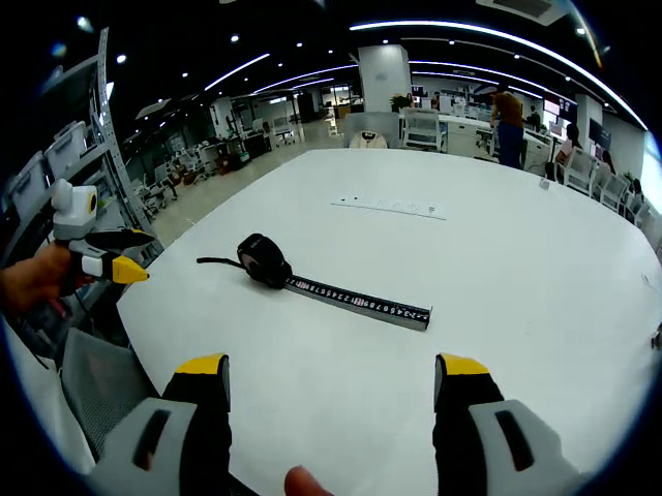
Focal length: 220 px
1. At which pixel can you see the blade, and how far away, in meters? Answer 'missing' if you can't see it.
357,302, 0.301 metres
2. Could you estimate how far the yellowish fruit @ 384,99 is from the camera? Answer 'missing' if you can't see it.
missing
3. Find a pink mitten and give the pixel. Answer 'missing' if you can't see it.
missing
